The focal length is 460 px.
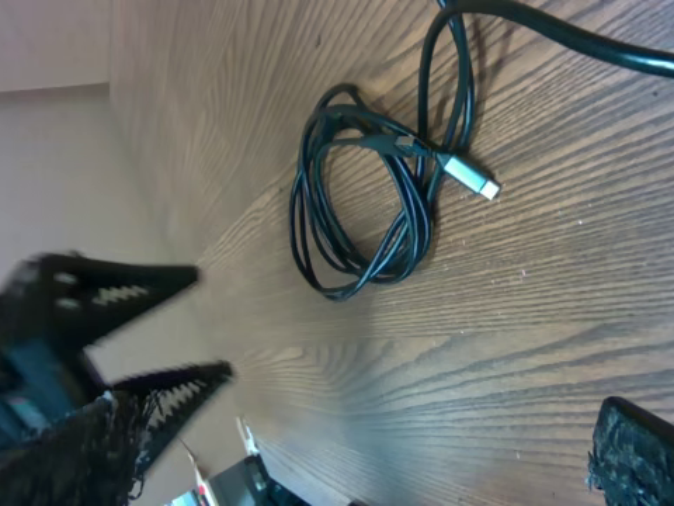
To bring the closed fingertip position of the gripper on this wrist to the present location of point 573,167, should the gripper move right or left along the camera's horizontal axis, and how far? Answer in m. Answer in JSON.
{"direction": "right", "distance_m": 0.090}

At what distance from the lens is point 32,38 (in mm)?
682

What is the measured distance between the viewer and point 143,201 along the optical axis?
0.926 m

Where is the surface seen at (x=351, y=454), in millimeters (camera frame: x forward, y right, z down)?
(504, 17, 223)

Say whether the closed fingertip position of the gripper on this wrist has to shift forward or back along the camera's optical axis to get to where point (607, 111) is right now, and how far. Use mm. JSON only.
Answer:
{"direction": "forward", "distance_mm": 67}

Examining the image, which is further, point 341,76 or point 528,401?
point 341,76

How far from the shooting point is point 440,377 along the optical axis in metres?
0.312

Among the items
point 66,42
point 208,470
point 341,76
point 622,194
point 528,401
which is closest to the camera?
point 622,194

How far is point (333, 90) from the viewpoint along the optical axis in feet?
0.959

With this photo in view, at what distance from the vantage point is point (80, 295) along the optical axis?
23.6cm

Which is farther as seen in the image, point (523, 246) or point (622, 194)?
point (523, 246)

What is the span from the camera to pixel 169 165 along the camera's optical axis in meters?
0.716

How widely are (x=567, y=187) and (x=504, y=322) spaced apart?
8.7 centimetres

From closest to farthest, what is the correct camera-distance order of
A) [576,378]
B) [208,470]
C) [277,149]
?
[576,378] < [277,149] < [208,470]

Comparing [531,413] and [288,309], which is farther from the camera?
[288,309]

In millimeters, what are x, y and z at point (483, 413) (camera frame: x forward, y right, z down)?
(285, 94, 103)

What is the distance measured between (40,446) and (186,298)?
0.883 m

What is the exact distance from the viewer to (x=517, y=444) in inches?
10.54

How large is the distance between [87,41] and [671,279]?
83.1 cm

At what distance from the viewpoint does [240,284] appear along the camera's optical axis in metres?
0.627

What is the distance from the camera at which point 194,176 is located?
63.2 cm

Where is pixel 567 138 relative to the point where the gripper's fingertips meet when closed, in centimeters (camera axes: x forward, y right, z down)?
(8.3, 8.7, -8.1)

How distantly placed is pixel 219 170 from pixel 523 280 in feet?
1.327

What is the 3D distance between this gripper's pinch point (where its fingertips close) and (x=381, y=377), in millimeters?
299

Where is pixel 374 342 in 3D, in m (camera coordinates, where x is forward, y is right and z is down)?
(0.373, 0.031, 0.073)

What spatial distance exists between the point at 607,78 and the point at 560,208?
5.6cm

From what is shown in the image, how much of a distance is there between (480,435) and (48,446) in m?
0.278
